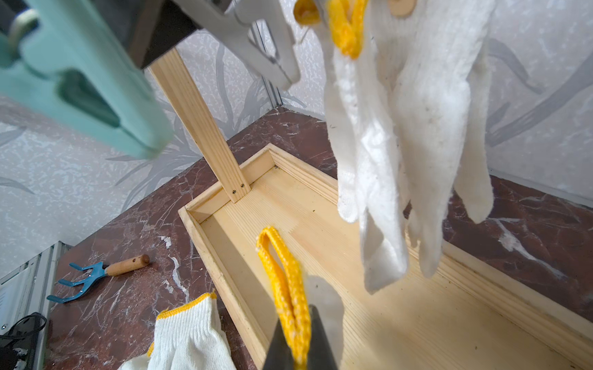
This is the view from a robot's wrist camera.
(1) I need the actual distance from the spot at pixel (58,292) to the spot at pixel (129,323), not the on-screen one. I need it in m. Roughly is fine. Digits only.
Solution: 0.24
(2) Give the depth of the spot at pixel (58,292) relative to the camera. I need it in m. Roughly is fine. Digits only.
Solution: 0.48
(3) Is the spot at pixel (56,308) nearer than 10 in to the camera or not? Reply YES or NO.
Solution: NO
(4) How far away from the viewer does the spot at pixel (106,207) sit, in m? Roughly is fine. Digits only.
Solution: 0.65
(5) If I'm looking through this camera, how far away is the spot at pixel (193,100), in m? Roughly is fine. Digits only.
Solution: 0.37
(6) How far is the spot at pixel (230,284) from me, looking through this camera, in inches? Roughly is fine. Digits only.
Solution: 13
